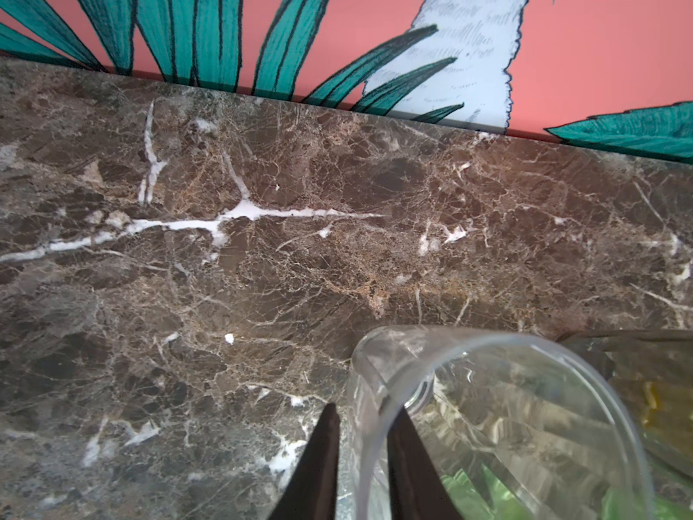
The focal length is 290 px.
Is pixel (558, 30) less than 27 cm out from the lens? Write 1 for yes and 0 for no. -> 1
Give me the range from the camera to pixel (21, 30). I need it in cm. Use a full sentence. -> The depth of pixel (21, 30) is 20.3 cm.
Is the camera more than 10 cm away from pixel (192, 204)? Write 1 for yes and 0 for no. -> 1
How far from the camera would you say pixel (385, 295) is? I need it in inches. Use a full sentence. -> The range from the camera to pixel (385, 295) is 8.6 in.
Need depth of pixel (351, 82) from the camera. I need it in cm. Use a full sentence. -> From the lens, pixel (351, 82) is about 22.5 cm away.
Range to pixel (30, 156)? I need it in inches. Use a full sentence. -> Measured from the camera, pixel (30, 156) is 8.1 in away.
